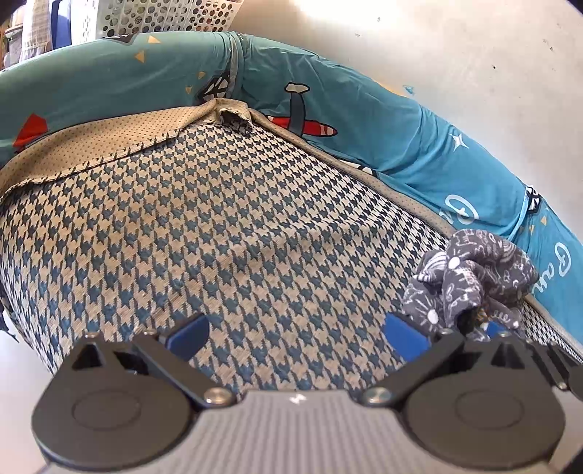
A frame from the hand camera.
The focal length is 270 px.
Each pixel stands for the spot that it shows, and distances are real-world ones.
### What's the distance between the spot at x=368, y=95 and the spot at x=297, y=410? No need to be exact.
54 cm

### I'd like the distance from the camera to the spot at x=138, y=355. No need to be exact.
8 cm

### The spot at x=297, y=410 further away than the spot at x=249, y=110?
no

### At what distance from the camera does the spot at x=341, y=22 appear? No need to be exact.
44 cm

